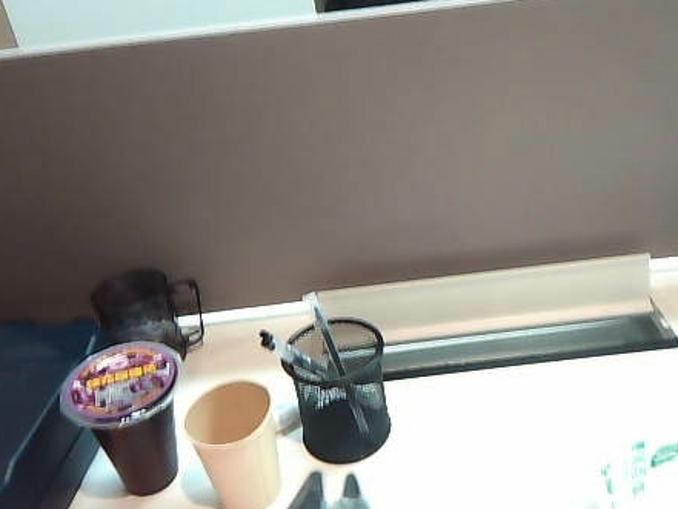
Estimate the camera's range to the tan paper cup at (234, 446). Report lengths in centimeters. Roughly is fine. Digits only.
55
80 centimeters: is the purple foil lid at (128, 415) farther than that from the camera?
Nope.
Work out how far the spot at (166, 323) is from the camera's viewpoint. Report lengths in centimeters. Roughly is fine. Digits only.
77
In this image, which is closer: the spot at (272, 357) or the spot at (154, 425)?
spot at (154, 425)
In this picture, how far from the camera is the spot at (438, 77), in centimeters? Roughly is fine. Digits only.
67
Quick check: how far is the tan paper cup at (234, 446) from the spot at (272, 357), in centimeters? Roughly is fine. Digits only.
23
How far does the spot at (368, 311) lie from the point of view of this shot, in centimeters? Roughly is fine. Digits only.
78
